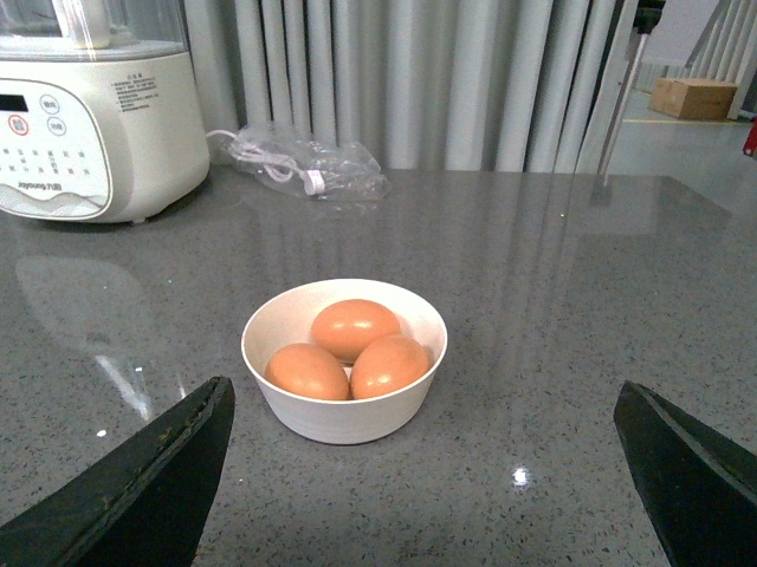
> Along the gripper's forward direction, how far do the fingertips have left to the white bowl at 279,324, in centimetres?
Around 17.4 cm forward.
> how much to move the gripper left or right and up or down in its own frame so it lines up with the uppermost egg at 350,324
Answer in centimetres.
You'd move 2.6 cm to the left and 9.7 cm down.
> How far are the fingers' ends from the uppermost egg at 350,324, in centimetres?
I estimate 19.7 cm.
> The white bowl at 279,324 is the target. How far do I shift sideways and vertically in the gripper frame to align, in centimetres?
The sideways and vertical offset from the gripper's axis to the white bowl at 279,324 is 7.2 cm to the left and 10.0 cm down.
